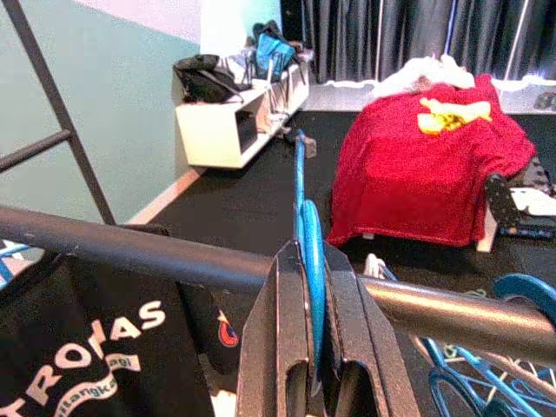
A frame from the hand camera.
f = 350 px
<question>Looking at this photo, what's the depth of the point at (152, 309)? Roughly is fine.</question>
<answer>42 cm</answer>
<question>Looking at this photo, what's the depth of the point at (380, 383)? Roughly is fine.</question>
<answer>6 cm</answer>
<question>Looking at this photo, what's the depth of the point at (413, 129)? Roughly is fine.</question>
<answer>125 cm</answer>
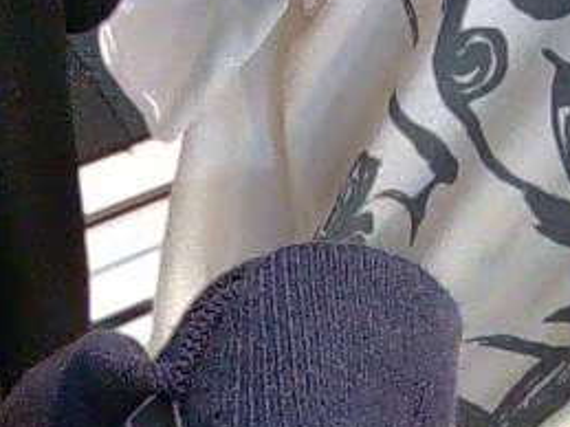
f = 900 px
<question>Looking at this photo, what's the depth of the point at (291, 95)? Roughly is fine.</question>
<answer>57 cm</answer>
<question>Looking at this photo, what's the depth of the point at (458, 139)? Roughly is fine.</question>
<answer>51 cm</answer>
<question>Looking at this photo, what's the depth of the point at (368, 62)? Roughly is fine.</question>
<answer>52 cm</answer>
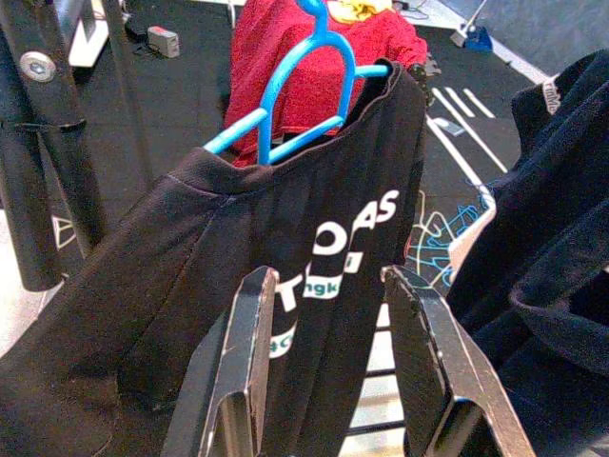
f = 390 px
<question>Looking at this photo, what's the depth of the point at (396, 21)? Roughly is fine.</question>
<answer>129 cm</answer>
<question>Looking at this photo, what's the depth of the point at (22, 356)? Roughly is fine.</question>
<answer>14 cm</answer>
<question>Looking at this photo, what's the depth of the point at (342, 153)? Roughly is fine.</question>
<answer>25 cm</answer>
